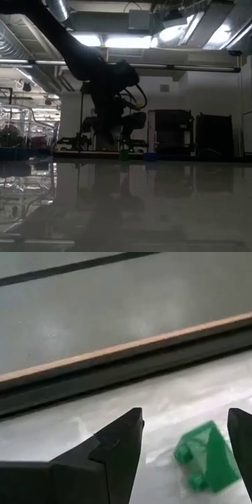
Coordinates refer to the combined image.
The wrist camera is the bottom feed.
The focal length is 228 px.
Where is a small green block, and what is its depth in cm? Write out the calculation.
Pixel: (204, 458)
Endpoints: (191, 430), (220, 489)
Size in the image = sqrt((220 - 191)^2 + (489 - 430)^2) = 66 px
True size ≈ 3.2 cm
Distance = focal length * true size / size in the image = 228 * 3.2 / 66 = 11.1 cm
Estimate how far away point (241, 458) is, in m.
0.088
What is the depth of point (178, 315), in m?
1.089
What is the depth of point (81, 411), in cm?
15.8
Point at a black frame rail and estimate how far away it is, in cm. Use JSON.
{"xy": [141, 367], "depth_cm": 15.7}
